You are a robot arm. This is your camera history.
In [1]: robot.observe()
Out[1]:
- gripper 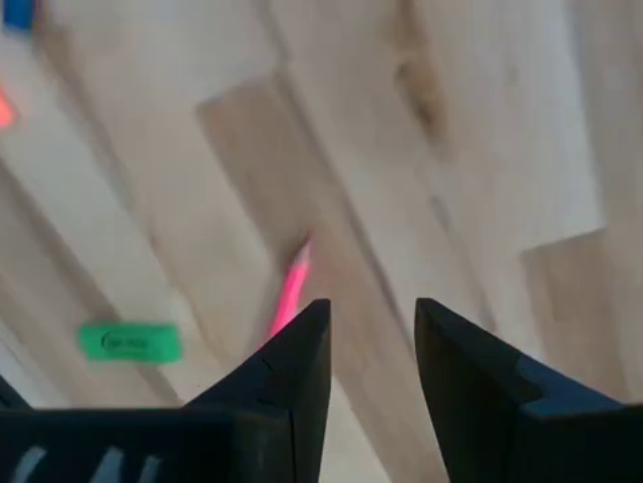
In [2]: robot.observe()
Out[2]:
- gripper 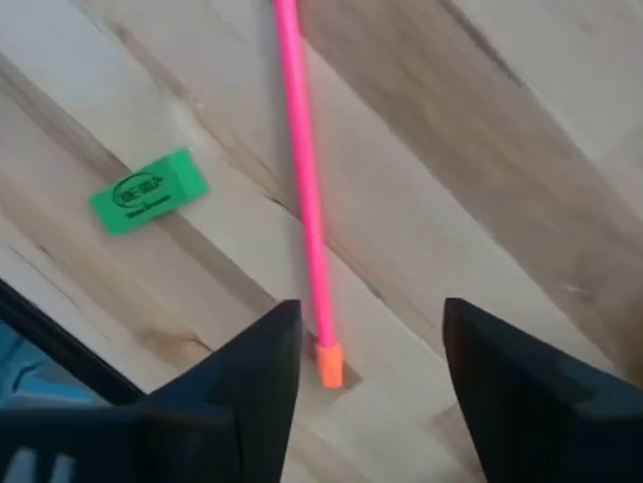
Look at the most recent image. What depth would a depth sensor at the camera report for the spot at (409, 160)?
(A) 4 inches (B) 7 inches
B
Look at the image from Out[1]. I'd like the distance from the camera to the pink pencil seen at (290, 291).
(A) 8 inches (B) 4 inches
A
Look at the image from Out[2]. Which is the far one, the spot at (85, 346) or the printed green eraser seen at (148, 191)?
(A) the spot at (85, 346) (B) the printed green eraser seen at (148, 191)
A
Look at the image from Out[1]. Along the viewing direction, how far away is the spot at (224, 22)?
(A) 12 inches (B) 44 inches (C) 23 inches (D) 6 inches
D
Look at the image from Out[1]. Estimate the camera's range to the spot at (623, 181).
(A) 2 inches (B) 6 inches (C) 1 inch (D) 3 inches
B
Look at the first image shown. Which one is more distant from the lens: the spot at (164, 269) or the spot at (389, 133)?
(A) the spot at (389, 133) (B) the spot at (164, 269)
B
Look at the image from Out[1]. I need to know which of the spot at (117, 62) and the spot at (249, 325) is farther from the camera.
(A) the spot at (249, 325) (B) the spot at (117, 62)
A
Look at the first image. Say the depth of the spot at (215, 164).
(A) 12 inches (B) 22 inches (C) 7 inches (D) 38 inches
C
